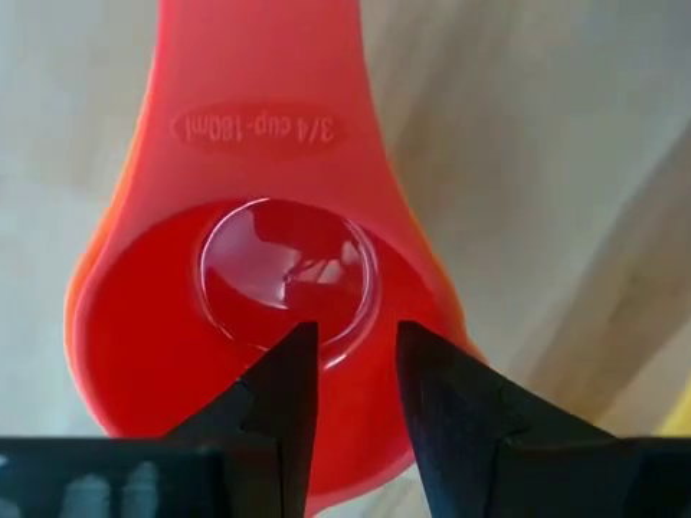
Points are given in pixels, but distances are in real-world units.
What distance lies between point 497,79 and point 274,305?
88 mm

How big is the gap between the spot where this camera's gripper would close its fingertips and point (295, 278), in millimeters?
33

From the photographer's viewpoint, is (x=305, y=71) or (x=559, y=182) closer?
(x=305, y=71)

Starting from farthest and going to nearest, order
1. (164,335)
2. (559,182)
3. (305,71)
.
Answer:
(559,182) > (164,335) > (305,71)

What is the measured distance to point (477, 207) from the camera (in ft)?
0.47

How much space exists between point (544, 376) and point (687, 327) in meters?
0.05

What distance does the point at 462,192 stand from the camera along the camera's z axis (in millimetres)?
140

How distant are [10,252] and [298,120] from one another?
0.385 feet

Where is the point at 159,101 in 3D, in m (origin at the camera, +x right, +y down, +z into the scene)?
(-0.032, -0.027, 0.078)

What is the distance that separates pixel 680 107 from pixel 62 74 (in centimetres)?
16.9

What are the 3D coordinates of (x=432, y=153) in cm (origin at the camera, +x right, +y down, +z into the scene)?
(2.5, -3.0, 13.5)

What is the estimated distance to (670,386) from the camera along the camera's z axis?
0.557ft

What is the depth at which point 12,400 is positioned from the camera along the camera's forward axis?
0.541ft

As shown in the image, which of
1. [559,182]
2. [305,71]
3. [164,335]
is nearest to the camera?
[305,71]

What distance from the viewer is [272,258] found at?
132 millimetres

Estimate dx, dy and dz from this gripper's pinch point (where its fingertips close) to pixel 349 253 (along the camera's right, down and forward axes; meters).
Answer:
(-0.003, -0.021, 0.020)

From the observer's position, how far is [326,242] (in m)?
0.13

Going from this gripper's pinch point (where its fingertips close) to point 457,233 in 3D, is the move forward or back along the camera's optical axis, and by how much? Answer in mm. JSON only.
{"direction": "forward", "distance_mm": 35}

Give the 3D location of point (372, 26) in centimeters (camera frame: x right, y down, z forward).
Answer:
(0.7, -6.0, 12.2)

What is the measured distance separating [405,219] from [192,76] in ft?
0.16

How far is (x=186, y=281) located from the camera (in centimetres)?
12.5

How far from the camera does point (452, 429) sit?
0.07 meters

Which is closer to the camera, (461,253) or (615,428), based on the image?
(461,253)

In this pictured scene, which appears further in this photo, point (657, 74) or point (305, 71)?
point (657, 74)

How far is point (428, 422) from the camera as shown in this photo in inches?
3.31

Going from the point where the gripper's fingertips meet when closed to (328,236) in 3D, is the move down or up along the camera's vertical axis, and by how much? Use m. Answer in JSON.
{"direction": "up", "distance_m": 0.026}

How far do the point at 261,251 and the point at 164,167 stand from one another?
5.2 centimetres
